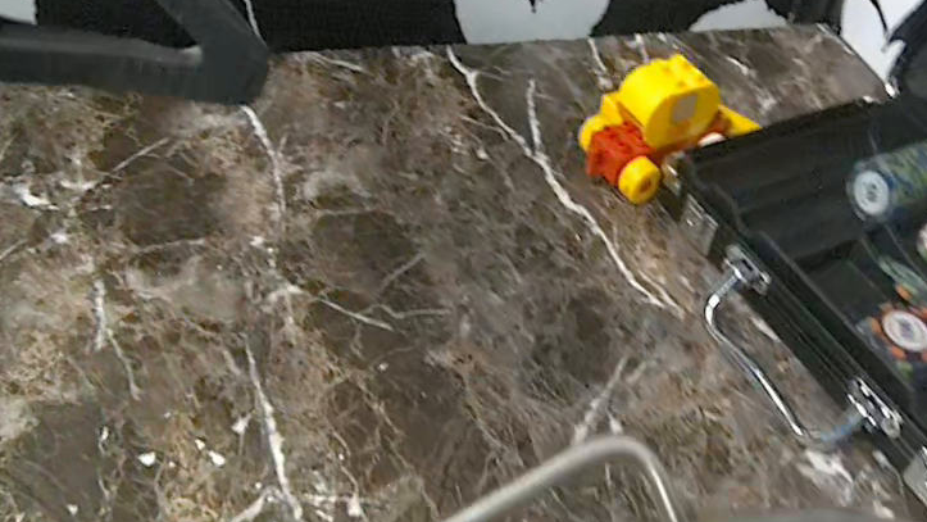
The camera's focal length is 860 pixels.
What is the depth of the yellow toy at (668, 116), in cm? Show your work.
Physical span ≈ 9.5 cm
Opposite edges: (588, 171), (715, 85)
Span in the image = √((715 - 588)² + (171 - 85)²) = 153 px
Depth = focal length × physical span / span in the image = 860 × 9.5 / 153 = 53.4 cm
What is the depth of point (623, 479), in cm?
43.1
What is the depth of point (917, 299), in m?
0.504
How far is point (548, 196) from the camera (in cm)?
56.4
